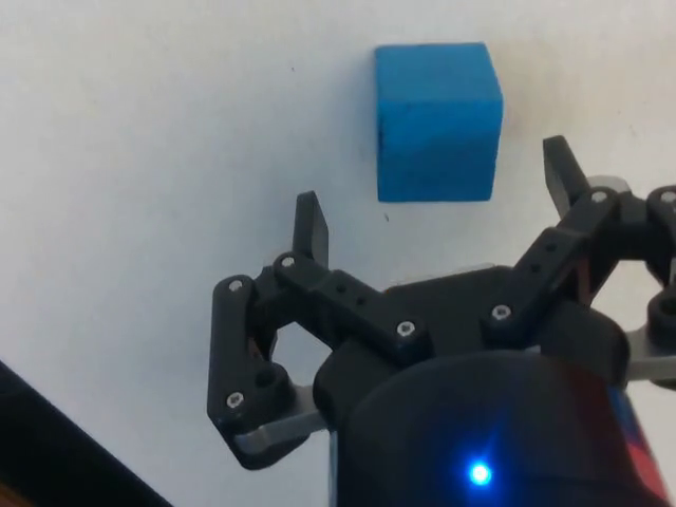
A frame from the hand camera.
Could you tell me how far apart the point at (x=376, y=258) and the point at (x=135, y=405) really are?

9 inches

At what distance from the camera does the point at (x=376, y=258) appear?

15 inches

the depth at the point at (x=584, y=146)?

12 inches

